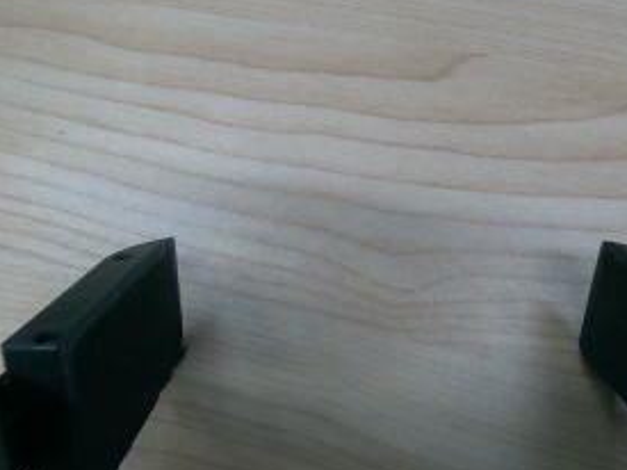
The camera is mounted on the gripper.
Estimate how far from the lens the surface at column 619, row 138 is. About 12 centimeters.
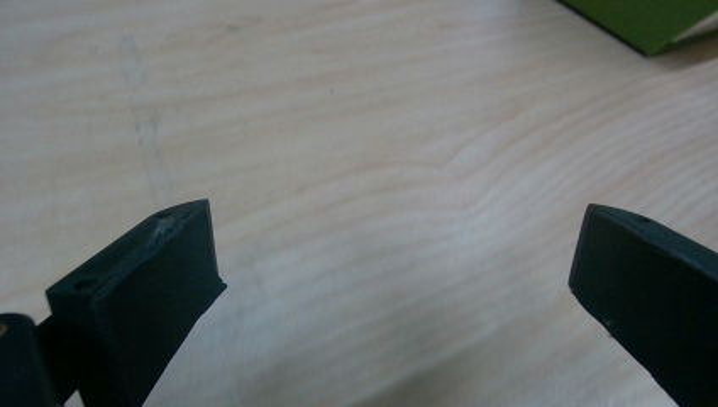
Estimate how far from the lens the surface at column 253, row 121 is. About 18 centimeters.
